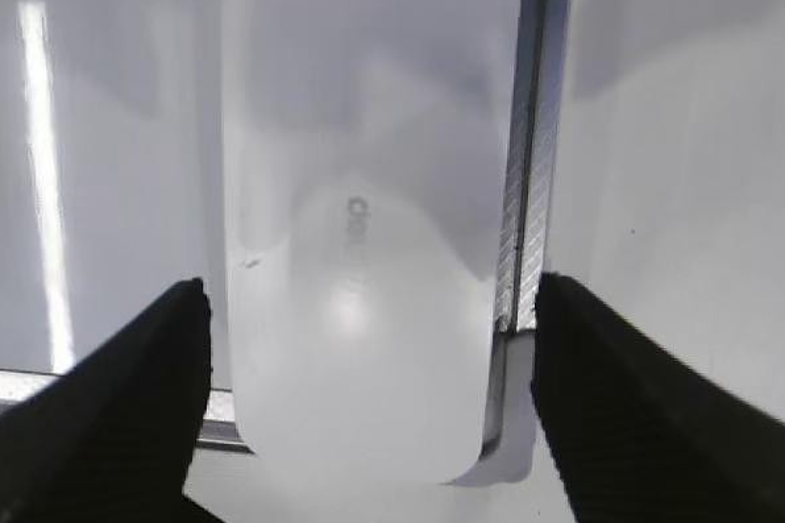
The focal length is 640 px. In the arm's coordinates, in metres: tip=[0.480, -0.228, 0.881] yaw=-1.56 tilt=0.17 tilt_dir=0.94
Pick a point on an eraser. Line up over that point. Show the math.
Eraser: pixel (366, 194)
Spot straight below the gripper: (384, 247)
Error right in the image ~ -0.005 m
Error up in the image ~ 0.013 m
Image right, in the arm's axes = (cos(yaw), sin(yaw)) = (cos(-1.56), sin(-1.56)) = (0.011, -1.000)
Image up, in the arm's axes = (-sin(yaw), cos(yaw)) = (1.000, 0.011)
Move = error right * image right + error up * image up = -0.005 * (0.011, -1.000) + 0.013 * (1.000, 0.011) = (0.013, 0.005) m
Target = tip + move = (0.480, -0.228) + (0.013, 0.005) = (0.493, -0.223) m
Distance to move = sqrt(0.013**2 + 0.005**2) = 0.014 m
Lined up already (within 0.02 m)? 0.014 < 0.02, so yes
